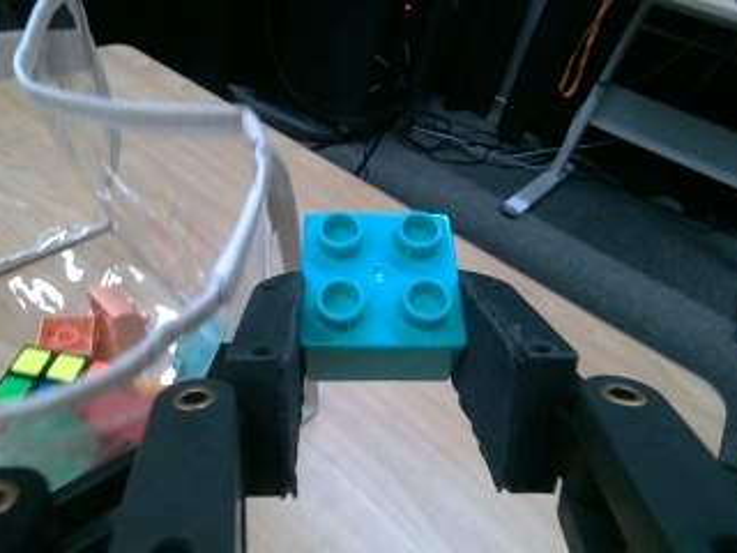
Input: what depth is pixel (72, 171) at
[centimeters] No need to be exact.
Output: 45 cm, roughly.
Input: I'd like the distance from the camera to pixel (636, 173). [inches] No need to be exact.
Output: Roughly 75 in.
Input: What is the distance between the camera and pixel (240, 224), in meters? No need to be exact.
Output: I'd estimate 0.14 m.
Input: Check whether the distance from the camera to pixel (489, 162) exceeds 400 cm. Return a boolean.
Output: False
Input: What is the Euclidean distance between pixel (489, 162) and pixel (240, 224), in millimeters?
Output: I get 1883 mm.
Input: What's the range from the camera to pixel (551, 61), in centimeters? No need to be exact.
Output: About 182 cm.
